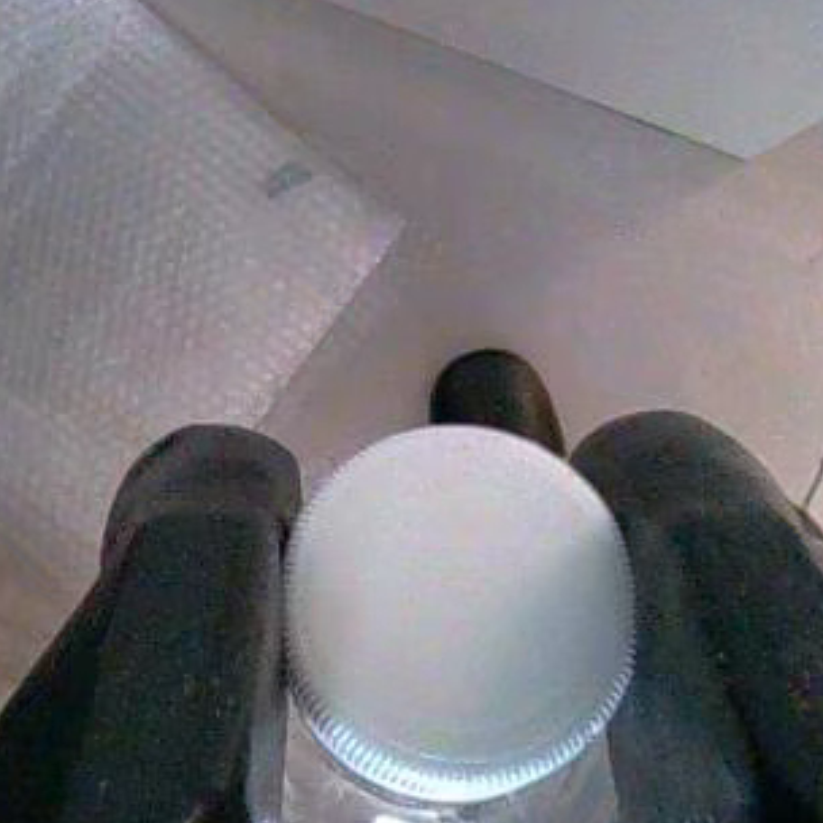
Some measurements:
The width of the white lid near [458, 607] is 2.5 cm.
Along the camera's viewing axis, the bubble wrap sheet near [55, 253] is 63.4 cm out.
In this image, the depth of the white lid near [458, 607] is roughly 8.1 cm.
